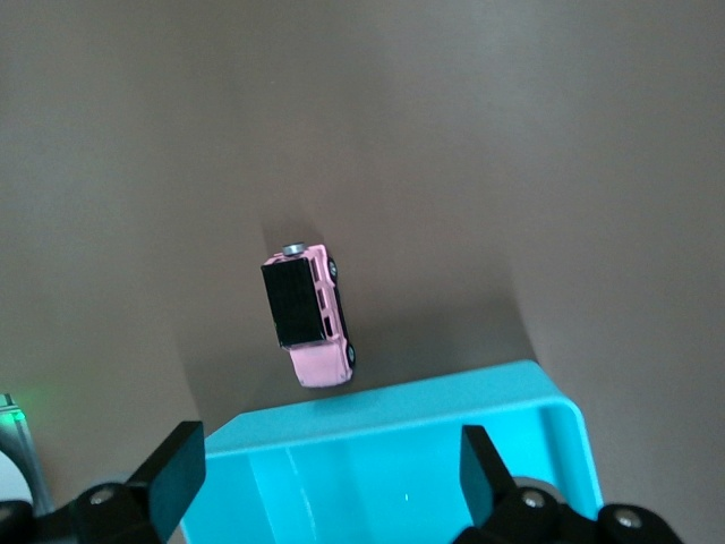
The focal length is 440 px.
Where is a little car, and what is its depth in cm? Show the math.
Location: (300, 274)
Opposite edges: (293, 243), (326, 386)
Size in pixels = √((326 − 293)² + (386 − 243)²) = 147 px
Actual size ≈ 12.7 cm
Distance from the camera = focal length × actual size ÷ size in pixels = 440 × 12.7 ÷ 147 = 38.0 cm
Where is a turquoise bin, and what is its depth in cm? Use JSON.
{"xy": [358, 467], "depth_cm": 42.1}
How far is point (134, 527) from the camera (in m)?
0.09
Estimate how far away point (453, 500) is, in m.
0.41
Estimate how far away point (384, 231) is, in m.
0.38
